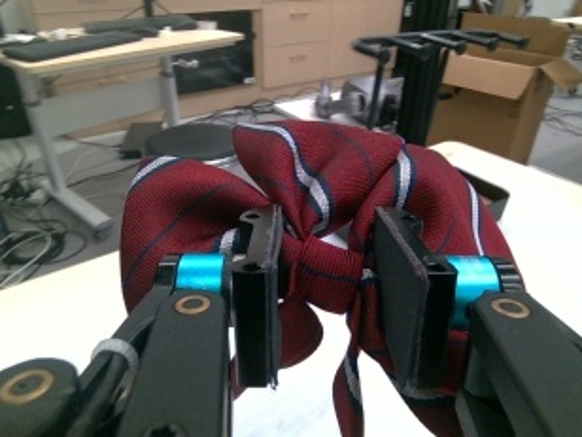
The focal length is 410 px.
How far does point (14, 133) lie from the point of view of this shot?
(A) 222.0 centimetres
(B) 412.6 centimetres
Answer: (A) 222.0 centimetres
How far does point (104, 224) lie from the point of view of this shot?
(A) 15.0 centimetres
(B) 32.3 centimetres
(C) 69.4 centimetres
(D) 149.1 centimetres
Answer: (D) 149.1 centimetres
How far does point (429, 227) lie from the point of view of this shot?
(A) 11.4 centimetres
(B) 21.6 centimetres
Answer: (A) 11.4 centimetres
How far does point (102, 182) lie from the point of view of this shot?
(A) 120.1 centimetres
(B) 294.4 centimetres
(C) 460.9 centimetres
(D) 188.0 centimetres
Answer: (D) 188.0 centimetres
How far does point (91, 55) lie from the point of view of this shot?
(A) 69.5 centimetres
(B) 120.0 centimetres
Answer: (B) 120.0 centimetres
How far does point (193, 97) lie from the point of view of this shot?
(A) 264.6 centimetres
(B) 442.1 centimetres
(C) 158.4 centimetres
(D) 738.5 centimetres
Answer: (A) 264.6 centimetres
